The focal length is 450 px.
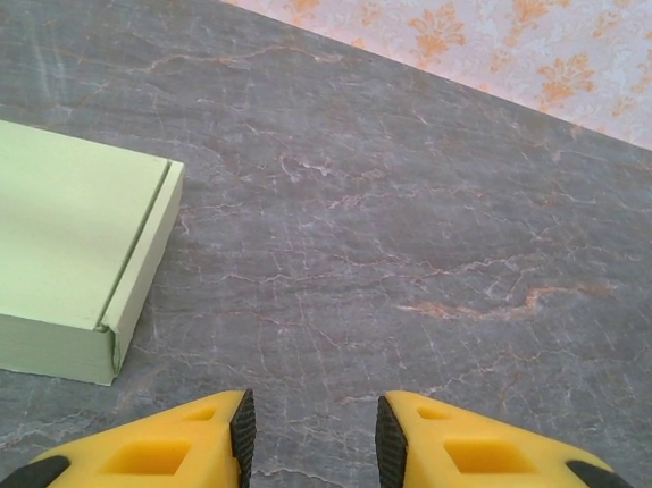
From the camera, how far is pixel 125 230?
0.19 meters

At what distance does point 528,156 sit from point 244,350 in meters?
0.33

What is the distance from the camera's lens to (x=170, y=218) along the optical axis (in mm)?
229

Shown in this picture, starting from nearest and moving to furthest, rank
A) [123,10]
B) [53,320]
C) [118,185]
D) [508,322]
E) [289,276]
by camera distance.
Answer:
[53,320] < [118,185] < [289,276] < [508,322] < [123,10]

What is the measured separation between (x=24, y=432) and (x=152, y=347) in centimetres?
5.7

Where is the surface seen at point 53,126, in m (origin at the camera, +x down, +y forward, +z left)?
(-0.074, 0.274, 0.171)

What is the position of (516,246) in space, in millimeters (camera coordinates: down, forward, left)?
(2, 325, -137)

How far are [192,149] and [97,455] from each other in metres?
0.26

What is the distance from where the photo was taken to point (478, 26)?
449 millimetres

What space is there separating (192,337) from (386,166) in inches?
7.95

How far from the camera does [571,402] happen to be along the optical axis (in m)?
0.25

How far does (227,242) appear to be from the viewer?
0.832 ft

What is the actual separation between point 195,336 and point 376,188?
0.17 m

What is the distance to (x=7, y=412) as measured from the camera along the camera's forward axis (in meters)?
0.17

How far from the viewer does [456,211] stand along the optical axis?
1.087 feet

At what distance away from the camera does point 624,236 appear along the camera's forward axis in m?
0.38

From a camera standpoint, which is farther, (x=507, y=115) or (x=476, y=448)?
(x=507, y=115)

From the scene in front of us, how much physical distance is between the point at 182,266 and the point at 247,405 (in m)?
0.16

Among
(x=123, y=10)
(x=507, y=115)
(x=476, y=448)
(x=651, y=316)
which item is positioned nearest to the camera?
(x=476, y=448)

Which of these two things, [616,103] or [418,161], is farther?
[616,103]

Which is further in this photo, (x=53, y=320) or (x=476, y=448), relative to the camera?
(x=53, y=320)

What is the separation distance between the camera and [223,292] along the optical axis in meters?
0.23

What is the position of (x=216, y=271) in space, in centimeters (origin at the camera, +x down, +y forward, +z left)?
(1.5, 23.8, 5.9)
